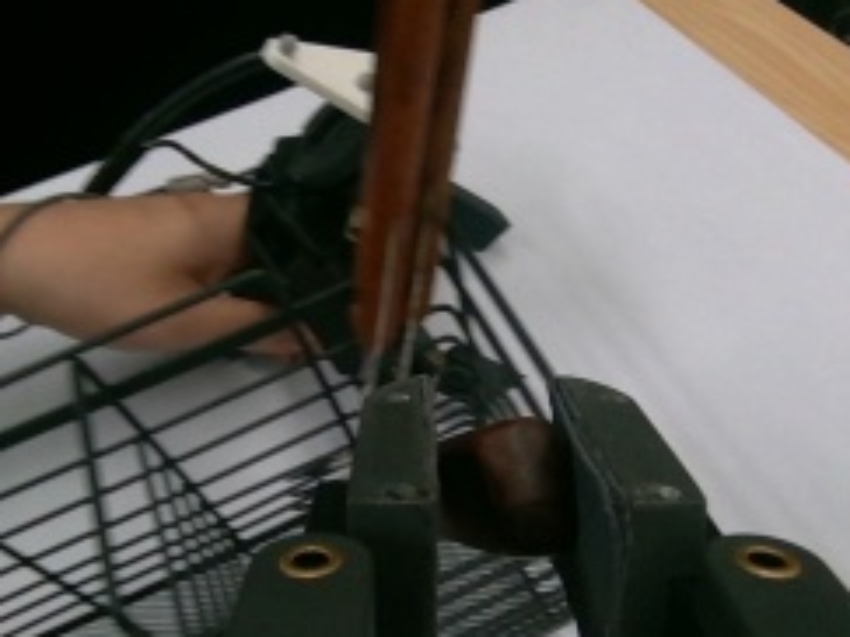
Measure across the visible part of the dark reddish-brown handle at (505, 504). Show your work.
Physical span ≈ 1.7 cm
Edge pixels: (505, 421), (505, 554)
Apparent span = 554 − 421 = 133 px
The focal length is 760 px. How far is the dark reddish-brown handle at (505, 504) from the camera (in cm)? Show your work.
Depth = focal length × physical span ÷ apparent span = 760 × 1.7 ÷ 133 = 9.7 cm
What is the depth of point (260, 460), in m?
0.31
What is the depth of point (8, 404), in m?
0.38
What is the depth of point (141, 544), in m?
0.31
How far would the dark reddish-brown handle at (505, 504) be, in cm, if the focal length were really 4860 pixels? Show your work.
Depth = focal length × physical span ÷ apparent span = 4860 × 1.7 ÷ 133 = 62.1 cm
